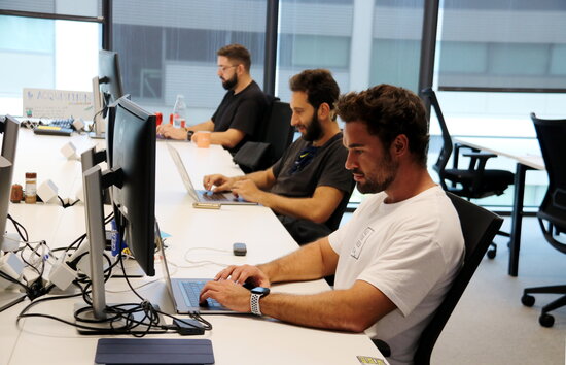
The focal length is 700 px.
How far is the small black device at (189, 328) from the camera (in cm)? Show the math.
Endpoints: (174, 326), (206, 326)
Real span ≈ 7.3 cm
Apparent span = 206 - 174 = 32 px
Depth = focal length · real span / apparent span = 700 · 7.3 / 32 = 159.7 cm
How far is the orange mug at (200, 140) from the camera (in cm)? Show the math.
Endpoints: (192, 139), (210, 139)
Real span ≈ 11.5 cm
Apparent span = 210 - 192 = 18 px
Depth = focal length · real span / apparent span = 700 · 11.5 / 18 = 447.2 cm
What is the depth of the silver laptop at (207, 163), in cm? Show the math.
Endpoints: (167, 143), (255, 204)
Real span ≈ 46.0 cm
Apparent span = √((255 - 167)² + (204 - 143)²) = 107 px
Depth = focal length · real span / apparent span = 700 · 46.0 / 107 = 300.9 cm
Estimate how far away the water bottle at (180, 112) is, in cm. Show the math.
Endpoints: (180, 94), (178, 126)
Real span ≈ 25.8 cm
Apparent span = √((180 - 178)² + (126 - 94)²) = 32 px
Depth = focal length · real span / apparent span = 700 · 25.8 / 32 = 564.4 cm
